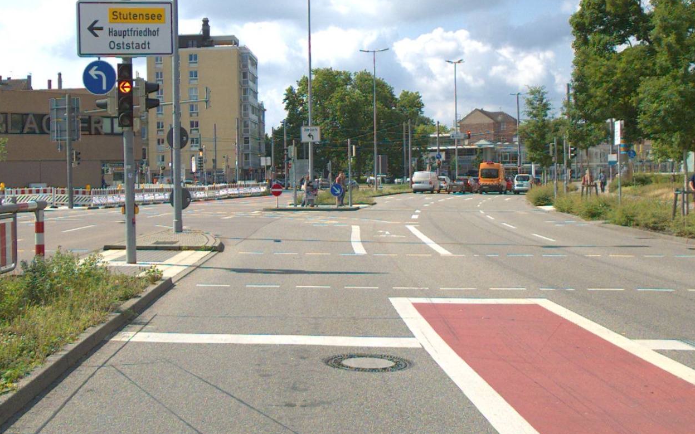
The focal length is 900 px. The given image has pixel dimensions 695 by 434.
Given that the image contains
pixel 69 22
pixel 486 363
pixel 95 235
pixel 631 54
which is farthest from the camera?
pixel 631 54

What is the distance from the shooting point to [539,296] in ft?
39.7

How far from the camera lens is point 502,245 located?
21.6 metres

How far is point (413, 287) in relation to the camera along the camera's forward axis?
1312 cm

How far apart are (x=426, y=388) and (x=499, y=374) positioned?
766 mm

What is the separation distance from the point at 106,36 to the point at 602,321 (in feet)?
32.5

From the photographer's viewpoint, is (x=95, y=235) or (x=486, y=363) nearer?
(x=486, y=363)

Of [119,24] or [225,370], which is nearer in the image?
[225,370]

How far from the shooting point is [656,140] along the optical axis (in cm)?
2558

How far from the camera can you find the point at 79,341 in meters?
7.58

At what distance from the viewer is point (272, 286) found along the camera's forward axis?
1299cm

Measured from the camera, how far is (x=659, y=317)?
10334 millimetres

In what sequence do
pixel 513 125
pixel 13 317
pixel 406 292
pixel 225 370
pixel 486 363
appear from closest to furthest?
1. pixel 225 370
2. pixel 486 363
3. pixel 13 317
4. pixel 406 292
5. pixel 513 125

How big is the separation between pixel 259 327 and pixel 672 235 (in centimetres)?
1735

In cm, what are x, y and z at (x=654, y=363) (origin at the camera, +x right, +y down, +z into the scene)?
(257, 117, 778)

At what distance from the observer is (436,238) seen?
24.0m

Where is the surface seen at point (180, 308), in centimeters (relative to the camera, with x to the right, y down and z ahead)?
(-196, 103, 1050)

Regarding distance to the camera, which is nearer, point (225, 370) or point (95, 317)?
point (225, 370)

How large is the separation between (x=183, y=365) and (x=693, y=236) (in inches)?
749

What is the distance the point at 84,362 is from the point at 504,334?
4121 mm

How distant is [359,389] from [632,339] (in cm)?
344

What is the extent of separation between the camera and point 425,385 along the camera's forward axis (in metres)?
6.86

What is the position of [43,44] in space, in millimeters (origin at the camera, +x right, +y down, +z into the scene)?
(-5276, -2840, 15229)
